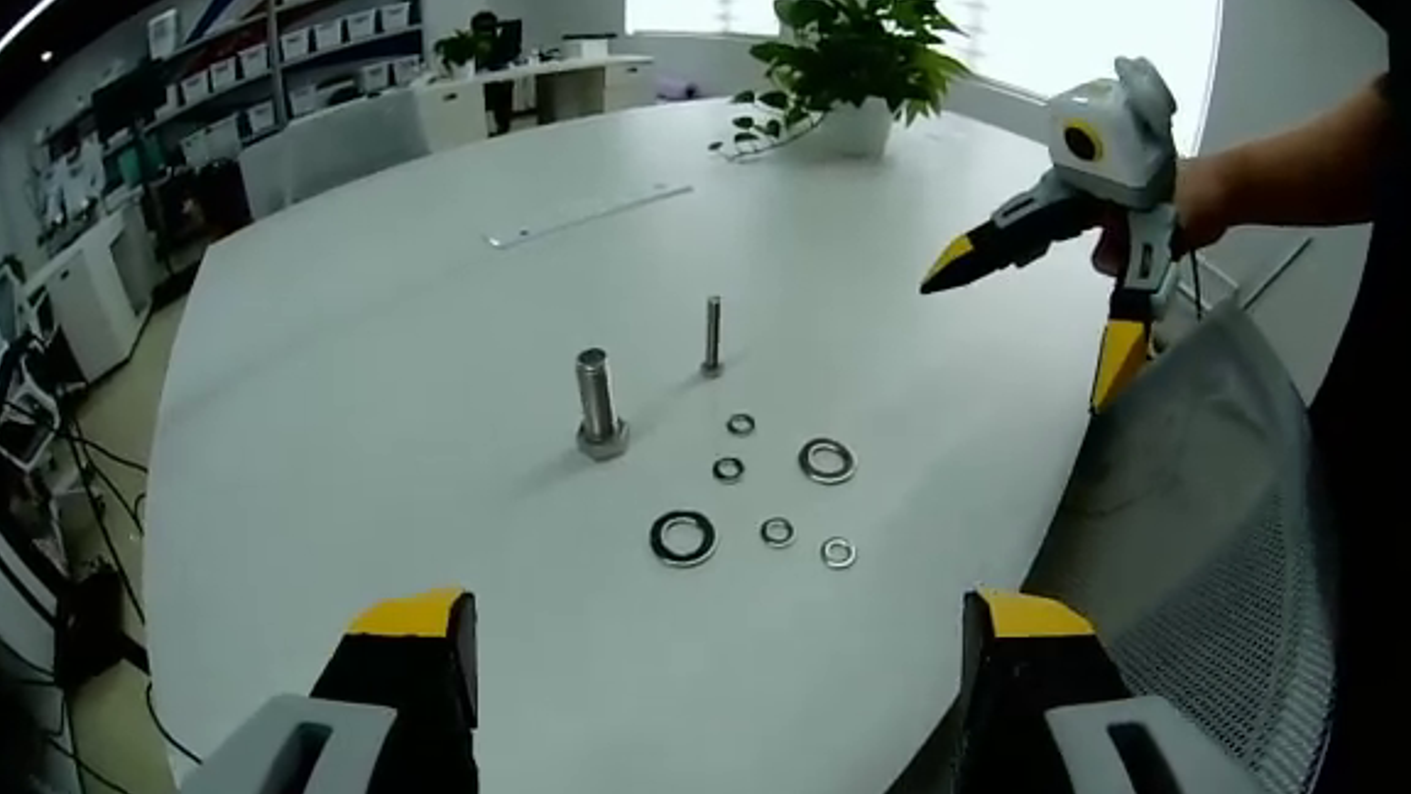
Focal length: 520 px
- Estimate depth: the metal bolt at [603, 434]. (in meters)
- 0.307 m
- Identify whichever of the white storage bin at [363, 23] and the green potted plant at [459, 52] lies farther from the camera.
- the white storage bin
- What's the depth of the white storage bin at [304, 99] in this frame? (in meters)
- 2.670 m
